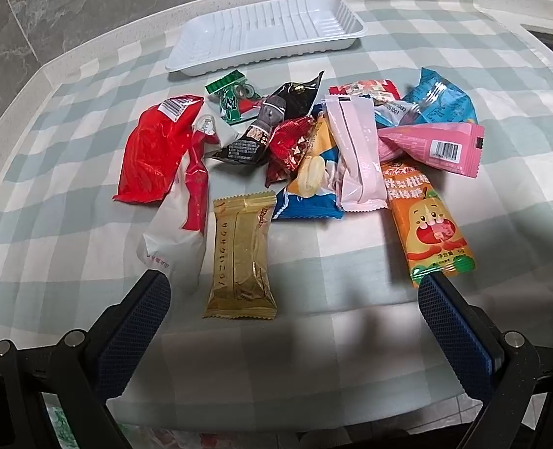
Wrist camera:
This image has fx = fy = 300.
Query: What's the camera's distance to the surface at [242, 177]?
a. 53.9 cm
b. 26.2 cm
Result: b
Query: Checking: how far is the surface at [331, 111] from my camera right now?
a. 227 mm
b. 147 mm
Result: a
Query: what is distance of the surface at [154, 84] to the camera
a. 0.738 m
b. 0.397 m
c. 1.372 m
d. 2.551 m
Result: b
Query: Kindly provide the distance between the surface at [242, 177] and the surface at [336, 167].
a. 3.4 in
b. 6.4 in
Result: a
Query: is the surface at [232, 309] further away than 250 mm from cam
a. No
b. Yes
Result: a
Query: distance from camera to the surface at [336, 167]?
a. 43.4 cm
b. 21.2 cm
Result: b
